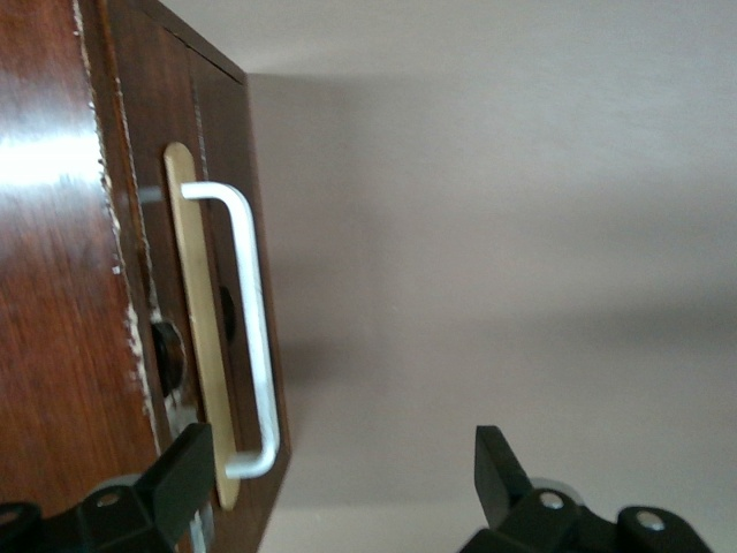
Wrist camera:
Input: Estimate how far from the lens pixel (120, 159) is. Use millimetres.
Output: roughly 178 mm
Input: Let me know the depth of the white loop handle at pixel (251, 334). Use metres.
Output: roughly 0.237 m
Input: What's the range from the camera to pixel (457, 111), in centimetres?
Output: roughly 35.6 cm
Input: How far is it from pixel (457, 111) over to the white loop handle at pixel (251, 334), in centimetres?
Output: roughly 24.3 cm
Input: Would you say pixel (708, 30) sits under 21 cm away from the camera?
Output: no
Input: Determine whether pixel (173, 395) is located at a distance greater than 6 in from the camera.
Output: yes
